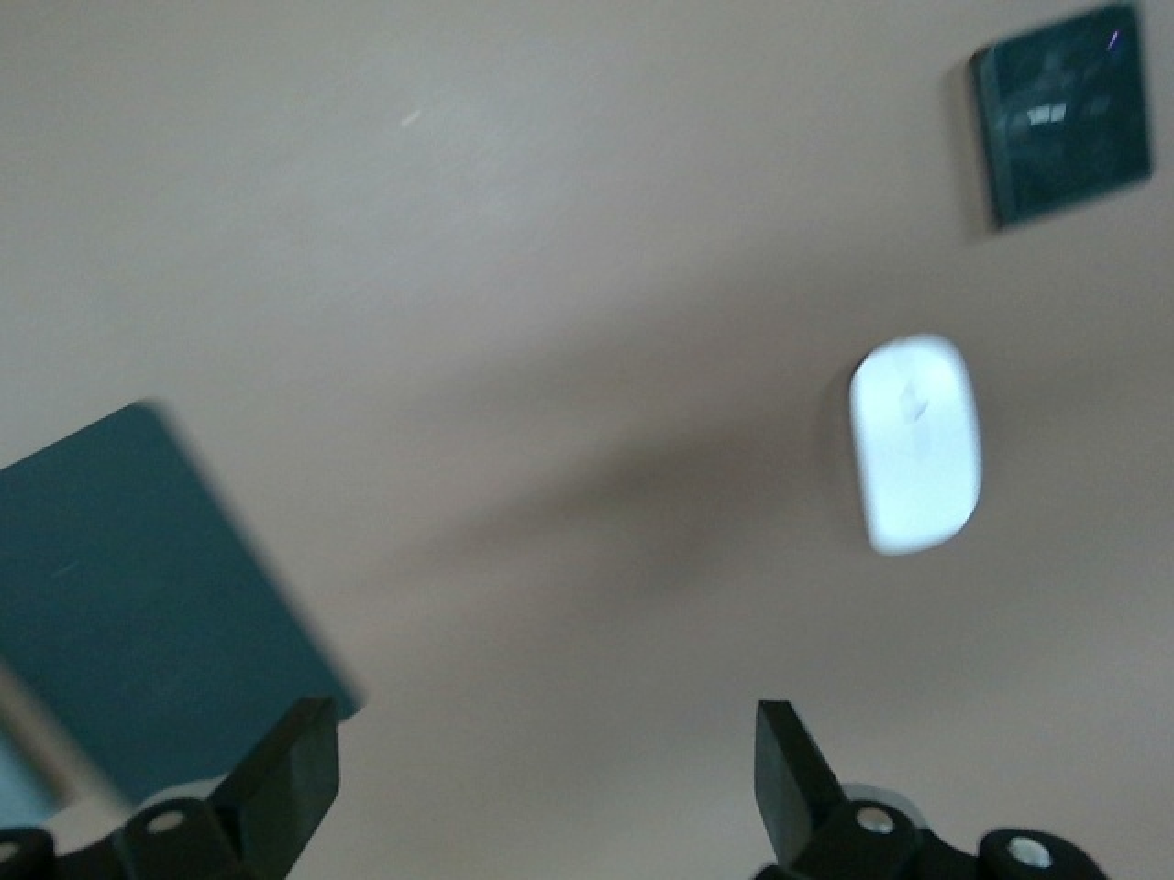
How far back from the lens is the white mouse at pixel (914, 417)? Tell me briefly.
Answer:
14.2 in or so.
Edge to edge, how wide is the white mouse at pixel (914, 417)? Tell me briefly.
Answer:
About 2.5 in.
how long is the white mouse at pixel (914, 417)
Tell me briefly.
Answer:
close to 4.6 in
